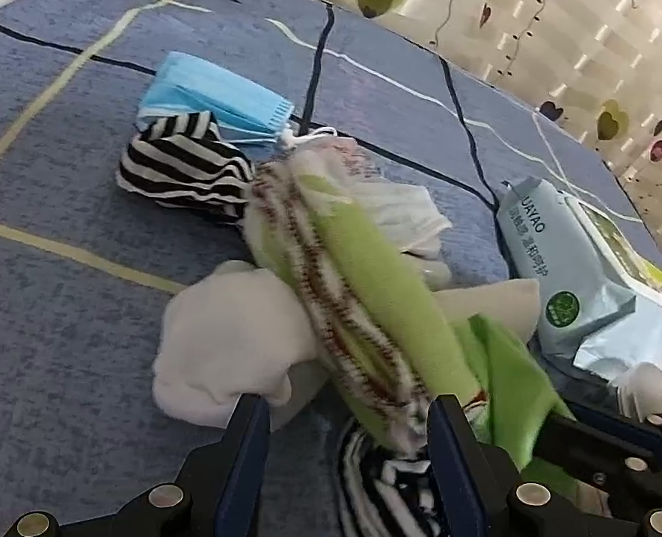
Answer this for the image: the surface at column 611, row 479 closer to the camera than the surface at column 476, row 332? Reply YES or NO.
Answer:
YES.
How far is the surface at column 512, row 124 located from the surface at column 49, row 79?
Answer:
That's roughly 49.7 centimetres.
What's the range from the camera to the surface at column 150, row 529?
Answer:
6.5 centimetres.
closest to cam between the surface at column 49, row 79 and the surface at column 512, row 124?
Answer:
The surface at column 49, row 79, by the look of it.
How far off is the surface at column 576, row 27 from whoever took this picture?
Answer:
Estimated at 56.1 centimetres.
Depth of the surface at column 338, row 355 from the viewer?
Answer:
14.4 centimetres or so.
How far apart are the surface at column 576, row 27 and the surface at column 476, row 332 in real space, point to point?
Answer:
I get 64.0 centimetres.
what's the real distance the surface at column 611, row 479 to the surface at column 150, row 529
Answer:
They're about 13.4 centimetres apart.
